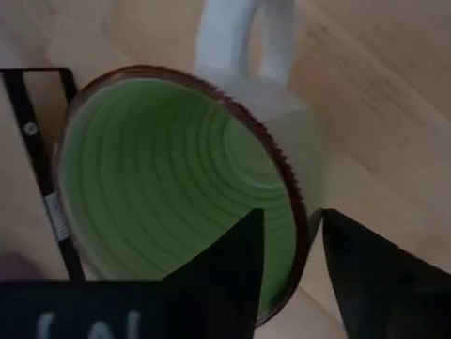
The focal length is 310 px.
Operator: Pulled directly away from the camera, would the green mug near (188, 150) lead the way ahead of the white handle near (229, 60)?
Robot: yes
Operator: Turn the image a quarter turn counterclockwise. Which of the green mug near (188, 150) or the white handle near (229, 60) would then be further left?
Robot: the white handle
Operator: For the green mug near (188, 150) and the white handle near (229, 60) to be equally far from the camera by moving only the green mug near (188, 150), should the green mug near (188, 150) go away from the camera or toward the camera?
Robot: toward the camera
